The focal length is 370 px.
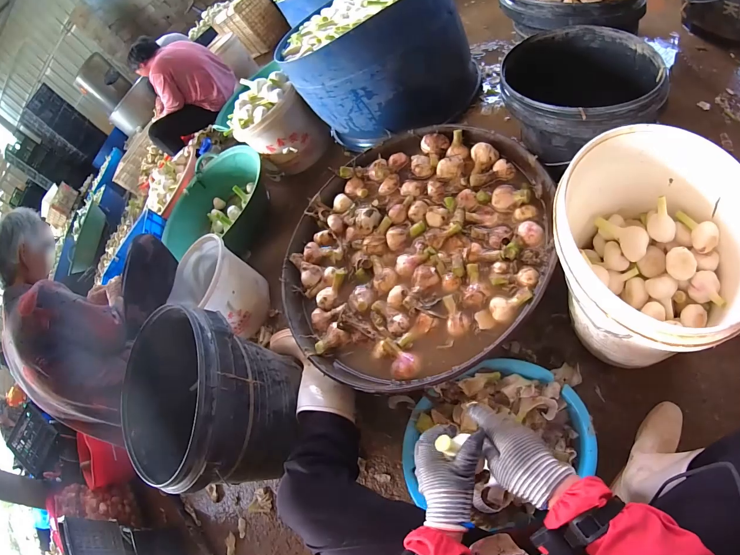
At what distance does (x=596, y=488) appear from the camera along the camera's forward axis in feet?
0.899

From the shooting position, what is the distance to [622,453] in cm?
52.1

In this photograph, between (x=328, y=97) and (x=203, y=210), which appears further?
(x=203, y=210)

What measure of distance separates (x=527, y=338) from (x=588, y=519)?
1.539 ft

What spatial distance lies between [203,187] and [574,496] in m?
1.734

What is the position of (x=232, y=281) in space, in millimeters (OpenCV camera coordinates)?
(-396, 6, 989)

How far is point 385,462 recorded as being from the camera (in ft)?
2.485

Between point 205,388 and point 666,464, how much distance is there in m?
0.731

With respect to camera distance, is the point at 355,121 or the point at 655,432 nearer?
the point at 655,432

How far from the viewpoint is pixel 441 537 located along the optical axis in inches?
13.04

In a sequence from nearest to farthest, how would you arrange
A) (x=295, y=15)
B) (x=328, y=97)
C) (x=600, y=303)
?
(x=600, y=303)
(x=328, y=97)
(x=295, y=15)

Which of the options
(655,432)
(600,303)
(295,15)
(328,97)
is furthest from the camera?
(295,15)

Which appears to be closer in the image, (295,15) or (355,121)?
(355,121)

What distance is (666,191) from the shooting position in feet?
1.468

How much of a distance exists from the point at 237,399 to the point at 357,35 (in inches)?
32.65

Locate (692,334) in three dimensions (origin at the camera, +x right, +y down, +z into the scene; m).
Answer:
(0.340, 0.057, 0.273)

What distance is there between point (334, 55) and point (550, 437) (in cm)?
98.3

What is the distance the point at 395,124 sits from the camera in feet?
3.419

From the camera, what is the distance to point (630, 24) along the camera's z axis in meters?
0.515

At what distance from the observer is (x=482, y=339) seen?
1.982ft

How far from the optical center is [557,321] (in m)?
0.667

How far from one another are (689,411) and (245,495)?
3.860 feet

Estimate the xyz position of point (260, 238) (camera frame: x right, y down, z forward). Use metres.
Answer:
(-0.415, -0.146, 1.329)
